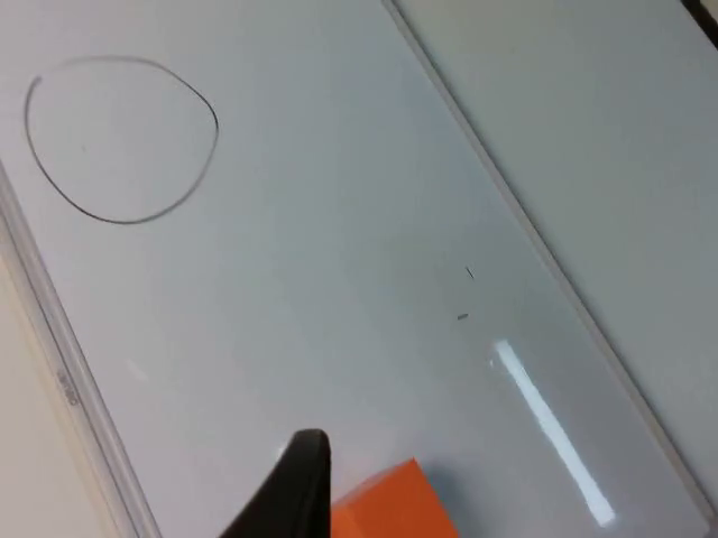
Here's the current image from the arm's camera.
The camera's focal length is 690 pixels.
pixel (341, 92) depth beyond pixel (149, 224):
128 millimetres.
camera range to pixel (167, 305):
420 millimetres.
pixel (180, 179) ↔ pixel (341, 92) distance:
172 millimetres.
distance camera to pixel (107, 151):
452 millimetres.
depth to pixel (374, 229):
513 millimetres.
